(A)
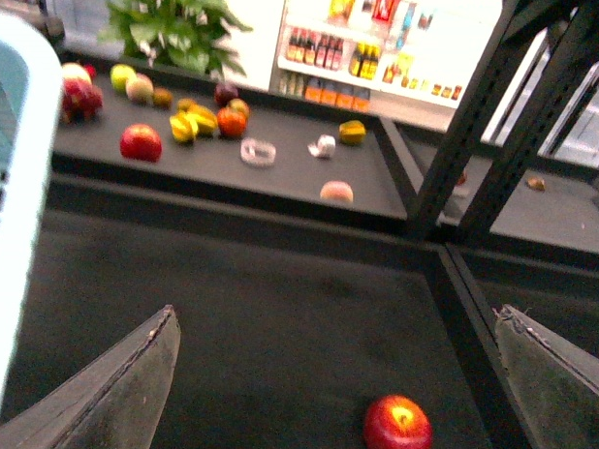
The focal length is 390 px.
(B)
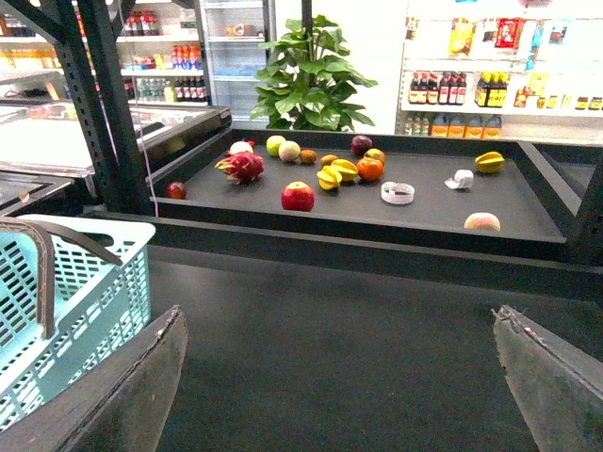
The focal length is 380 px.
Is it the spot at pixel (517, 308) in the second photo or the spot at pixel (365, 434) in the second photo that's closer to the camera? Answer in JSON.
{"answer": "spot at pixel (365, 434) in the second photo"}
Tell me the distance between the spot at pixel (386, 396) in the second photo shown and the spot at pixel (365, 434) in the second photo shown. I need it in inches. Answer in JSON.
{"answer_in": 2.7}
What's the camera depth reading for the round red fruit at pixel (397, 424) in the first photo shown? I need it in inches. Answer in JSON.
{"answer_in": 18.3}
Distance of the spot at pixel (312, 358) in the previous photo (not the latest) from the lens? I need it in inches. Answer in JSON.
{"answer_in": 22.9}
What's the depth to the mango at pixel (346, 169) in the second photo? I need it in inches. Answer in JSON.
{"answer_in": 49.5}
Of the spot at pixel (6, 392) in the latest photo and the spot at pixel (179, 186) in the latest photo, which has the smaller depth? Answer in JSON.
{"answer": "spot at pixel (6, 392) in the latest photo"}
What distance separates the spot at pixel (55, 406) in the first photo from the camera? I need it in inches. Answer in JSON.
{"answer_in": 2.6}
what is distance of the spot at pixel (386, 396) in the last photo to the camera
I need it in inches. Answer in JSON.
{"answer_in": 22.0}
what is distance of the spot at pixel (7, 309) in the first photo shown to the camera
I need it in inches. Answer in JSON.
{"answer_in": 7.2}
